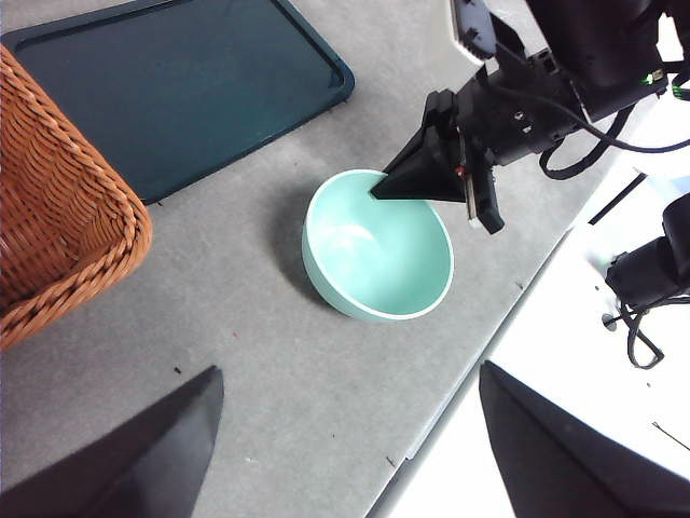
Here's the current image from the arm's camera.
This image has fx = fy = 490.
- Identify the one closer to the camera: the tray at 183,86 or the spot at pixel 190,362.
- The spot at pixel 190,362, I think.
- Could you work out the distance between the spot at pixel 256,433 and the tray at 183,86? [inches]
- 11.1 inches
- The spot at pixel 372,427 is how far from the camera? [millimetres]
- Looks like 354 millimetres.
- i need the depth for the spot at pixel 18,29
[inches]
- 14.3 inches, roughly.
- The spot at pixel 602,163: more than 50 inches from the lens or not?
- no
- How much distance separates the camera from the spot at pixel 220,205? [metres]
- 0.379 metres.
